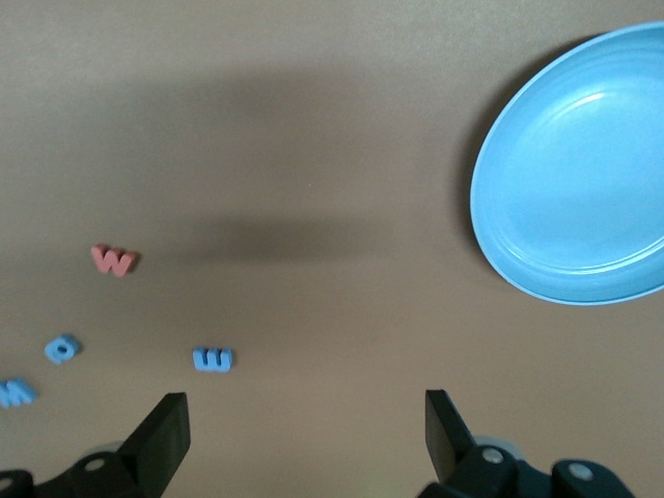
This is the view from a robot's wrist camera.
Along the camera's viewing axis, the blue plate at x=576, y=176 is 29.1 cm out.
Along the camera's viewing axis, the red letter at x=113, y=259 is 34.8 cm out.
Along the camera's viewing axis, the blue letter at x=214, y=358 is 38.9 cm out.
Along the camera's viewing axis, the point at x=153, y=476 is 12.0 cm out.
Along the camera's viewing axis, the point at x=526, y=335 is 36.1 cm out.
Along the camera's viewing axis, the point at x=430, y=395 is 13.9 cm out.
